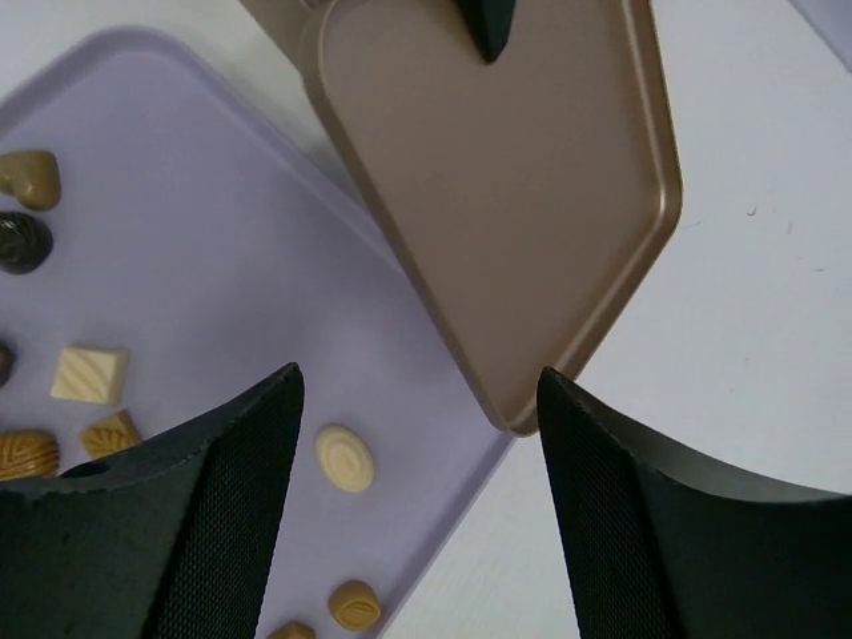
Q: Along the approach axis only, how far from the fingertips to the lid located at [519, 179] in cm?
A: 10.7 centimeters or so.
Q: For this frame, decide whether the end effector is aligned with the lid located at [519, 179] to within 1.7 centimeters.
A: Nope
Q: Robot, is the cream-white square under 30 centimeters from your finger tips?
A: Yep
